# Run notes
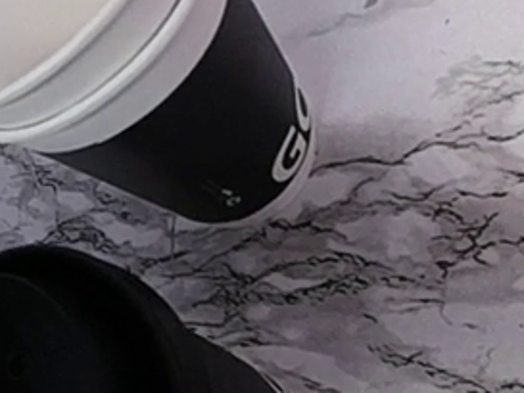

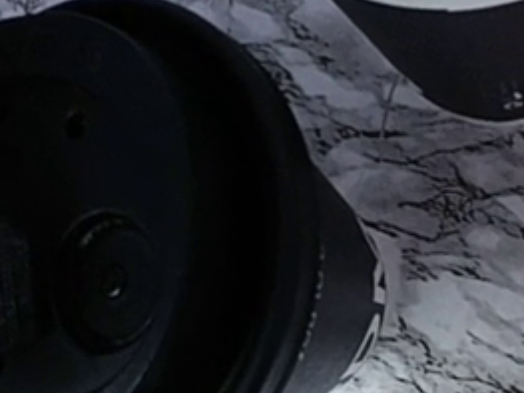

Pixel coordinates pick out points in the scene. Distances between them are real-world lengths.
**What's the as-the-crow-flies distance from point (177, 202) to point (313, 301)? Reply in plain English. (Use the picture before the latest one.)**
5.7 cm

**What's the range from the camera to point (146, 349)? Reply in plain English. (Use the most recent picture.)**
Approximately 8.7 cm.

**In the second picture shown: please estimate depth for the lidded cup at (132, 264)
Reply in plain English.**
9.2 cm from the camera.

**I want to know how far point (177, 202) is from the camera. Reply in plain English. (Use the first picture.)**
The depth is 21.2 cm.

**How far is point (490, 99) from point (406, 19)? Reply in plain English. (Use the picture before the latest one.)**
About 4.9 cm, straight-line.

